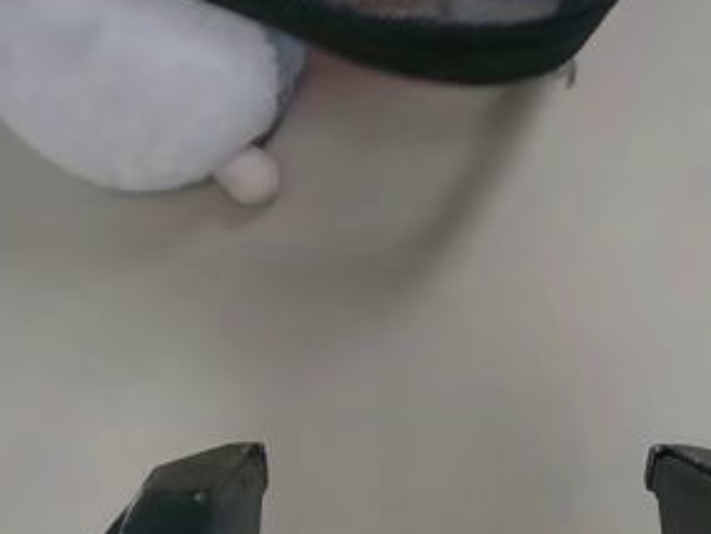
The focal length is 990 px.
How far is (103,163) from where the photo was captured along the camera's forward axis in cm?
21.4

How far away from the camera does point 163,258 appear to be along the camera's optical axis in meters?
0.22

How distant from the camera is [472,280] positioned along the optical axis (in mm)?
194

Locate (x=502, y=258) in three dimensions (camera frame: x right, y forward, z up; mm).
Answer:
(29, 194, 1)

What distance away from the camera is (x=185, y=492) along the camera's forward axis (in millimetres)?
77

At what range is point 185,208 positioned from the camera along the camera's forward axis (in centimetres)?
22.3

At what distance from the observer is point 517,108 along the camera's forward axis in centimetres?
21.2

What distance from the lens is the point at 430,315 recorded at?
19.2cm

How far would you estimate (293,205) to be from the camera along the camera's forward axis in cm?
21.6

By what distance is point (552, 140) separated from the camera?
20.5 centimetres
